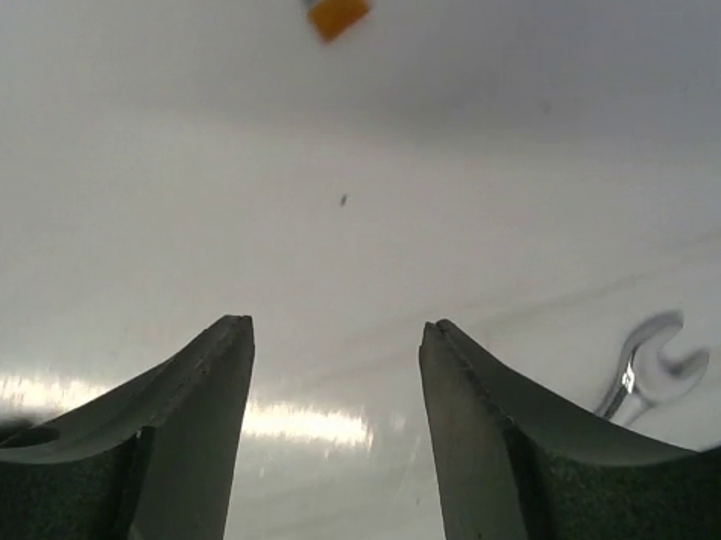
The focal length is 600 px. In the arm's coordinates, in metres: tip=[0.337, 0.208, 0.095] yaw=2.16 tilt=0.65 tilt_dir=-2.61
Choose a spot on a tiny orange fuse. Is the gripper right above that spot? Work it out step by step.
Tiny orange fuse: pixel (334, 3)
Going straight down, the gripper lands at: (324, 259)
Offset right in the image ≈ 0.004 m
Offset up in the image ≈ 0.091 m
Image right, in the arm's axes = (cos(yaw), sin(yaw)) = (cos(2.16), sin(2.16)) = (-0.556, 0.831)
Image up, in the arm's axes = (-sin(yaw), cos(yaw)) = (-0.831, -0.556)
Move = offset right · image right + offset up · image up = 0.004 · (-0.556, 0.831) + 0.091 · (-0.831, -0.556) = (-0.078, -0.047) m
Goal = tip + move = (0.337, 0.208) + (-0.078, -0.047) = (0.259, 0.161) m
Distance to move = √((-0.078)² + (-0.047)²) = 0.091 m
Lined up (within 0.02 m)? 0.091 ≥ 0.02, so no
